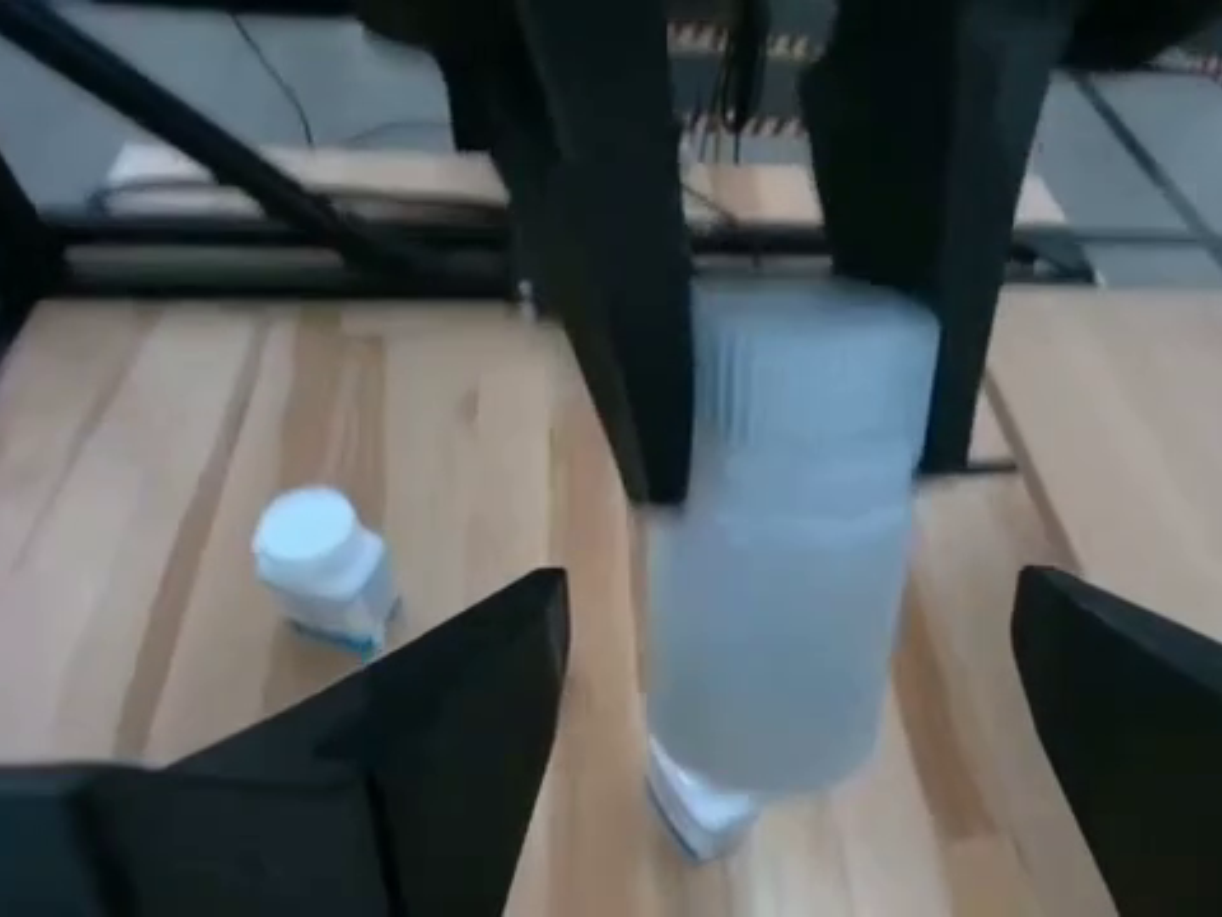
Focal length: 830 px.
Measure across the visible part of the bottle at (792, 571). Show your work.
Real span: about 3.2 cm
Edge pixels: (648, 552), (902, 586)
Span in the image = sqrt((902 - 648)^2 + (586 - 552)^2) = 256 px
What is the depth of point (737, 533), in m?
0.094
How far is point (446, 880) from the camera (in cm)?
7.0
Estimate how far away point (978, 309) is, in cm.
10.3
